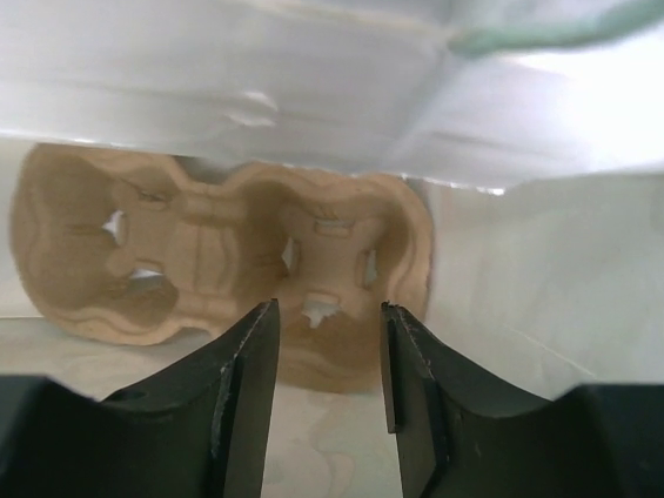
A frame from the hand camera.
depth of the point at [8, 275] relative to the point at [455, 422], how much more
19.2 centimeters
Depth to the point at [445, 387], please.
8.0 centimeters
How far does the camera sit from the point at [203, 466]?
6.9 centimeters
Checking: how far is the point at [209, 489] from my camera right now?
7.3 centimeters
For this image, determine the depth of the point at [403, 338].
11.3 centimeters
